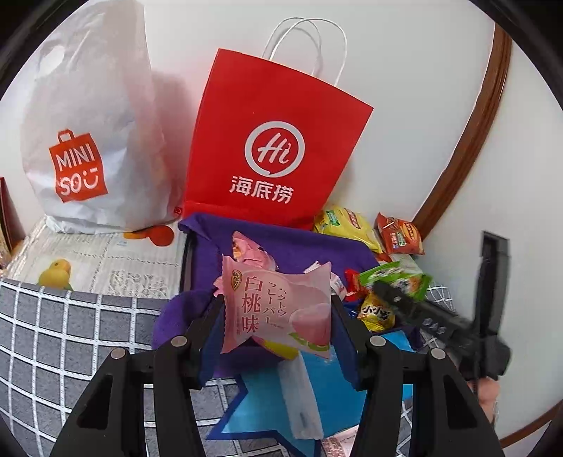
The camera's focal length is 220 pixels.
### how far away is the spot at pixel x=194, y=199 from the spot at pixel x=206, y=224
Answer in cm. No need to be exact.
4 cm.

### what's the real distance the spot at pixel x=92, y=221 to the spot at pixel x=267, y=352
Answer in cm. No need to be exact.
29 cm.

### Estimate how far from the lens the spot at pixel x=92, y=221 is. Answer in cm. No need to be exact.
22 cm.

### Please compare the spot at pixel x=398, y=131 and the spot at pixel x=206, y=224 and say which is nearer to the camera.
The spot at pixel x=206, y=224.

